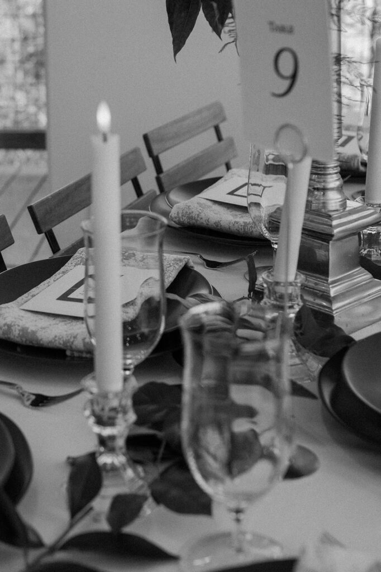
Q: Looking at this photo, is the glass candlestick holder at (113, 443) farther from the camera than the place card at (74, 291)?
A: Nope.
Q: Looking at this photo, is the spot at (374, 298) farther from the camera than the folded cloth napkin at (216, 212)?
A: Nope.
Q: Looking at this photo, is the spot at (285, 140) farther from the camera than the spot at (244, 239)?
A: Nope.
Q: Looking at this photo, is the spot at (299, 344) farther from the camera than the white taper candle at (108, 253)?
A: Yep.
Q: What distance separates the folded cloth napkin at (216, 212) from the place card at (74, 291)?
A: A straight line from the folded cloth napkin at (216, 212) to the place card at (74, 291) would be 0.348m long.
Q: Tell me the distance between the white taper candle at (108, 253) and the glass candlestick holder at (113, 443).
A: distance from the white taper candle at (108, 253) to the glass candlestick holder at (113, 443) is roughly 0.162m
